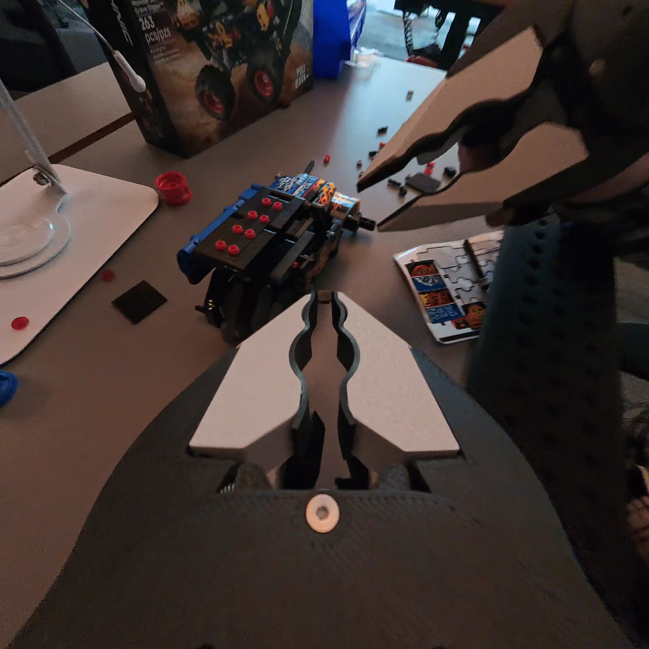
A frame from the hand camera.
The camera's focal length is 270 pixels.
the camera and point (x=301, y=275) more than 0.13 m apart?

yes

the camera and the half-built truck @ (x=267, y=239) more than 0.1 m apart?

yes

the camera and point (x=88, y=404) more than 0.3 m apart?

no

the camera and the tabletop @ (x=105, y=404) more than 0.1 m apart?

yes

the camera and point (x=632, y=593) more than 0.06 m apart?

yes

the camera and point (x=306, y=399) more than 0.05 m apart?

yes

